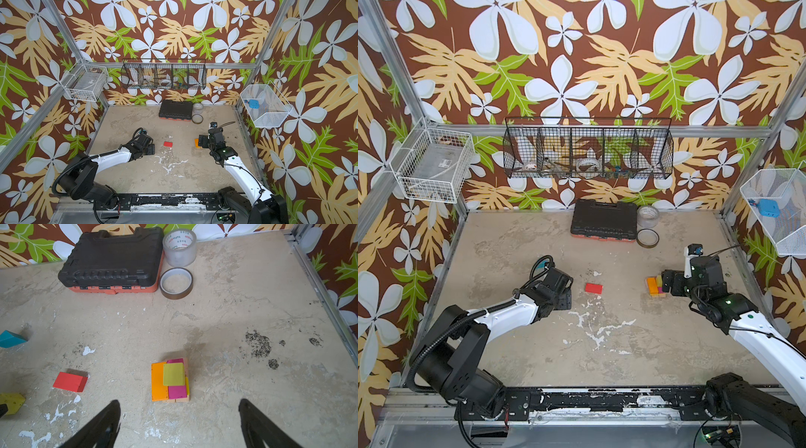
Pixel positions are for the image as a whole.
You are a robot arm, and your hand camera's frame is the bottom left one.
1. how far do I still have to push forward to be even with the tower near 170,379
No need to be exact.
Around 3 in.
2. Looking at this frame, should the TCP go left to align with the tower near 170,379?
Yes.
